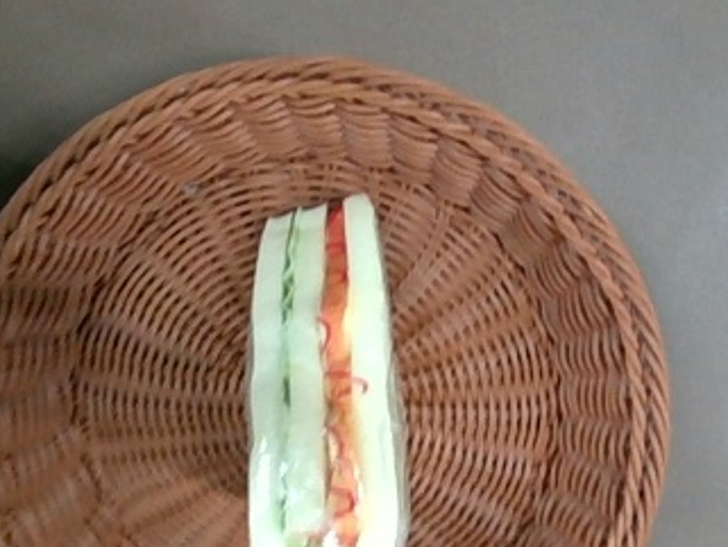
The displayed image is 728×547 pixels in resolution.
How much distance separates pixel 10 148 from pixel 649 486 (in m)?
0.311

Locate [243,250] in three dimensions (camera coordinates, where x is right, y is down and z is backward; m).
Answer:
(-0.052, -0.009, -0.386)

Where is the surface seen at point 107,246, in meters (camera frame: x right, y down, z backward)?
(-0.110, -0.011, -0.388)

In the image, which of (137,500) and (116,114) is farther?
(137,500)

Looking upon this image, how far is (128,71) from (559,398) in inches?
9.35

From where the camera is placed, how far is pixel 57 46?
39.4 centimetres

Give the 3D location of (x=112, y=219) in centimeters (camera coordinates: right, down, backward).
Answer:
(-10.5, -2.2, -37.6)

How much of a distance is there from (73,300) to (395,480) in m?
0.177

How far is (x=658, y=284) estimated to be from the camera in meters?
0.389

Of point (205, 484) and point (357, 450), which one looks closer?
point (357, 450)

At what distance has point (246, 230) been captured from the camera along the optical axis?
384 millimetres

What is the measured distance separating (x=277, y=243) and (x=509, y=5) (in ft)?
0.469

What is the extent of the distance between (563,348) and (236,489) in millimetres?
161

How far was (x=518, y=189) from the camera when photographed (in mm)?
339

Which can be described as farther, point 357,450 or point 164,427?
point 164,427

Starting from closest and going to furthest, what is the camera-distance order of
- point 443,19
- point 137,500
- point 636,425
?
point 636,425, point 443,19, point 137,500

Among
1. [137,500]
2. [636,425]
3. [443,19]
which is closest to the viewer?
[636,425]

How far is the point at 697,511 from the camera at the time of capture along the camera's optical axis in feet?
1.314

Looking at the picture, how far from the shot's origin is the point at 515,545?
395 mm

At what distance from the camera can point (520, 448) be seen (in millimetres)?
389

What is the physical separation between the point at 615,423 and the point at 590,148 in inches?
4.72

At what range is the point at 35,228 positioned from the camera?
1.168 ft

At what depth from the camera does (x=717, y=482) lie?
398 millimetres
